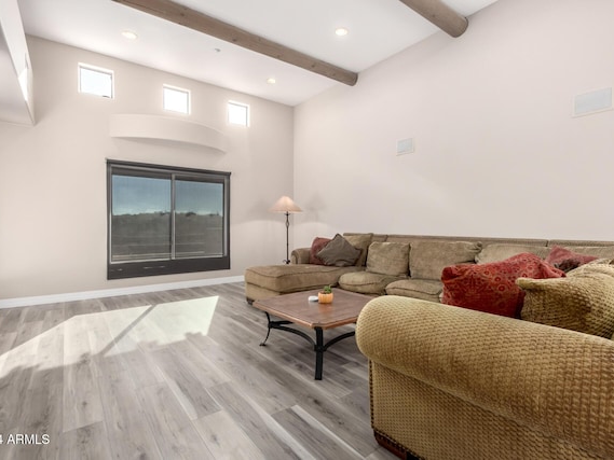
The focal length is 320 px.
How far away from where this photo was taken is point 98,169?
174 inches

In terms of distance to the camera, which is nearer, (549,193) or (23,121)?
(549,193)

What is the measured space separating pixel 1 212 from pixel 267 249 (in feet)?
11.7

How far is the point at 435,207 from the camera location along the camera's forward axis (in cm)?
386

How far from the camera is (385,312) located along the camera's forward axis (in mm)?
1265

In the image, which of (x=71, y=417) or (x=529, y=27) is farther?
(x=529, y=27)

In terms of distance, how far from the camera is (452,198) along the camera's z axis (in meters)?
3.68

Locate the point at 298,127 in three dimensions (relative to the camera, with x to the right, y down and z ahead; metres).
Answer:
(-0.16, -1.94, 6.10)

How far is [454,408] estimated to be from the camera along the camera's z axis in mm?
1116

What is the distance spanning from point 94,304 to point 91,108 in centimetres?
256

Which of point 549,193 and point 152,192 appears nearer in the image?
point 549,193

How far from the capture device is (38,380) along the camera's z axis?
212cm

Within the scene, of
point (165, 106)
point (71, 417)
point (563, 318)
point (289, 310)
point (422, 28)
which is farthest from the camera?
point (165, 106)

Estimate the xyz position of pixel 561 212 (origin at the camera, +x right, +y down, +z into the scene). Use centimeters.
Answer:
(231, -16, 283)

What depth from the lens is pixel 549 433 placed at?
85 centimetres

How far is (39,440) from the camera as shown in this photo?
5.13ft

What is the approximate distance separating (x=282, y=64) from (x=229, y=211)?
96.9 inches

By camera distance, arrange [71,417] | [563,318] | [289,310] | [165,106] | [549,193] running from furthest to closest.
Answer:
[165,106] → [549,193] → [289,310] → [71,417] → [563,318]

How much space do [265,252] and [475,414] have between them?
5093mm

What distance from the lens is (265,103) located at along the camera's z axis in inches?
233

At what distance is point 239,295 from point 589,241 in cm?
393

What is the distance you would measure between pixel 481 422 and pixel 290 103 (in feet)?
19.6

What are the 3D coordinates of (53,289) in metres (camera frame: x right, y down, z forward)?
(-3.18, 0.75, 4.15)
